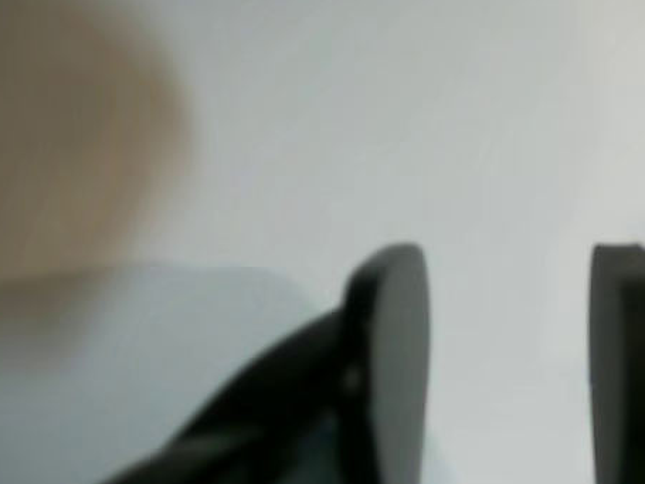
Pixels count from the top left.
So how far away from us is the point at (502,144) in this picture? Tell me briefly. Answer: Roughly 18.0 centimeters.
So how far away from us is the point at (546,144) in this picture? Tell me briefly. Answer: Roughly 18.5 centimeters.
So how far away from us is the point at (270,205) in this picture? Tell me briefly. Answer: Roughly 15.3 centimeters.
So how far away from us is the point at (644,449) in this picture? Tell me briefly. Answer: Roughly 7.9 centimeters.
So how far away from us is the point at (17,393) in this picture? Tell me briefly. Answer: Roughly 12.9 centimeters.
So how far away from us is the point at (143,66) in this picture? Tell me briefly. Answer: Roughly 15.2 centimeters.
